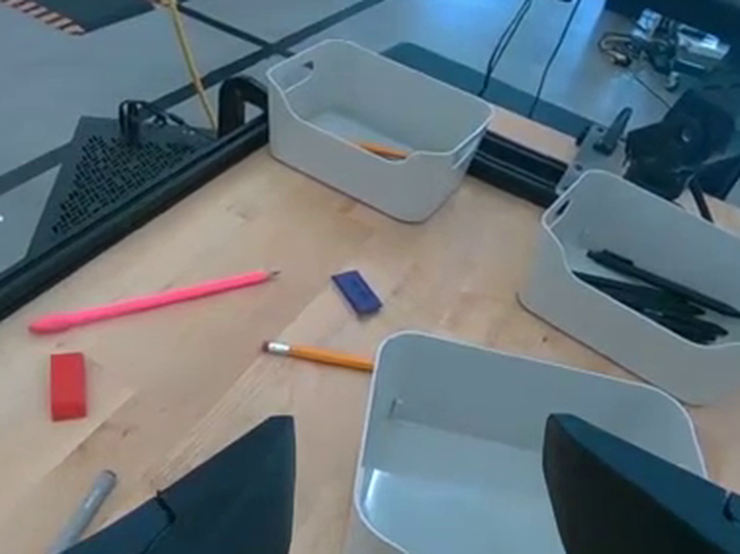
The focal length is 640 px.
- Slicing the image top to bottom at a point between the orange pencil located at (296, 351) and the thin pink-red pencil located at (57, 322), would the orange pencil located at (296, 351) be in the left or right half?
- right
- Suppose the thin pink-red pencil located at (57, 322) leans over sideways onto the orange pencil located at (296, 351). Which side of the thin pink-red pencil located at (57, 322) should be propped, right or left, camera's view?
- right
